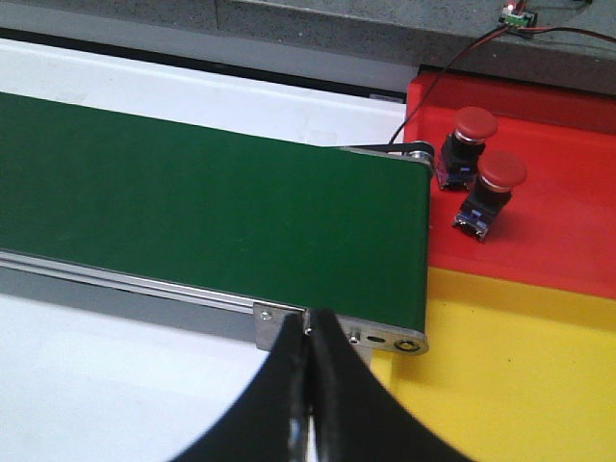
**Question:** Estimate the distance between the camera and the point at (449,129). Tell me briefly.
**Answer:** Its depth is about 516 mm.

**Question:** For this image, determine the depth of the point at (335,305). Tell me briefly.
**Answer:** Somewhere near 305 mm.

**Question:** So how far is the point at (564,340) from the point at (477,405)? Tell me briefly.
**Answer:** About 93 mm, straight-line.

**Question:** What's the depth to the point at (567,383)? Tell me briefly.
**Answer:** The point at (567,383) sits about 349 mm away.

